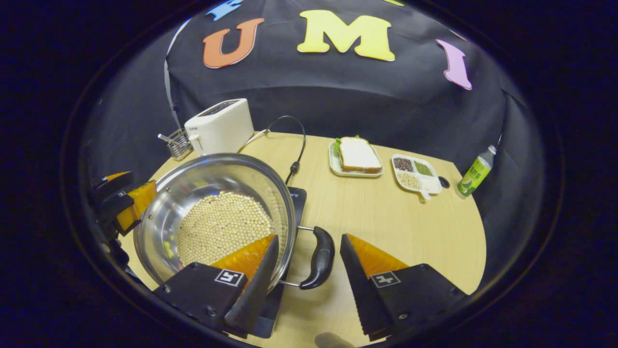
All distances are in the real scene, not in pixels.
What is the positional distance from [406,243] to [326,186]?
23.4cm

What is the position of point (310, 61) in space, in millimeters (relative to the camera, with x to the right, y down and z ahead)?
(0, -471, 407)

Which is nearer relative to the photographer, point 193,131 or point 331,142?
point 193,131

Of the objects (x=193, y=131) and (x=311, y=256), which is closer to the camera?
(x=311, y=256)

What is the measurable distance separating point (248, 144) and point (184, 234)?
15.49 inches

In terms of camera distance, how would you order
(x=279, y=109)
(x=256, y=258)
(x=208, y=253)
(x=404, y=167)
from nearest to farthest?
(x=256, y=258) < (x=208, y=253) < (x=404, y=167) < (x=279, y=109)

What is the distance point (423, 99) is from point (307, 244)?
0.680 m

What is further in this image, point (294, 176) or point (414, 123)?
point (414, 123)

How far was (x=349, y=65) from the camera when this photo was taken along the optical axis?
404mm

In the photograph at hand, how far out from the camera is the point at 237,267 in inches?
3.19

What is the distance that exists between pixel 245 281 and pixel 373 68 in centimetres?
66.1

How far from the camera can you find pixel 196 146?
1.078ft

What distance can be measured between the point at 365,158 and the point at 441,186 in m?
0.253

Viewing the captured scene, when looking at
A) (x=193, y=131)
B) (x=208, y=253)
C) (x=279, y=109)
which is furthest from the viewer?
(x=279, y=109)

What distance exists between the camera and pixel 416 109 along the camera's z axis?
0.459m

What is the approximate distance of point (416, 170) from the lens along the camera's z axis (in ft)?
1.276

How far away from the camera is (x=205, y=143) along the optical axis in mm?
329

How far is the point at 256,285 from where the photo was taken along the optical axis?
0.066 m

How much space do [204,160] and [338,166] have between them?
12.59 inches

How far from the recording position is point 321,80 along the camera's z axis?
1.516ft

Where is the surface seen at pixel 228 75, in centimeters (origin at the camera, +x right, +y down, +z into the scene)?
(-33.2, -47.0, 43.1)

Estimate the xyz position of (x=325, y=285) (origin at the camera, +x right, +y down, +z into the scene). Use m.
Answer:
(0.025, 0.199, 0.196)

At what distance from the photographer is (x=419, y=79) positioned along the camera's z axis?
360 millimetres
